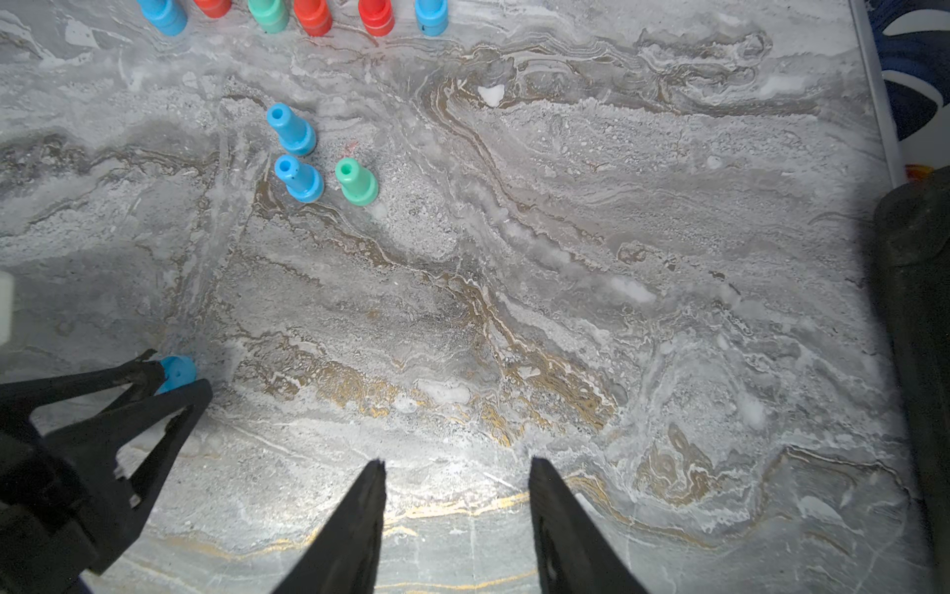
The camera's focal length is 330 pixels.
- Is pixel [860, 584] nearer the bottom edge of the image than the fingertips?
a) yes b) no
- a)
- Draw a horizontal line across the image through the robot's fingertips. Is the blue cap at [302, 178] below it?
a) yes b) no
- b)
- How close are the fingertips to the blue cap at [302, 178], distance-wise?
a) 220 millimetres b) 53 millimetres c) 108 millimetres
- a)
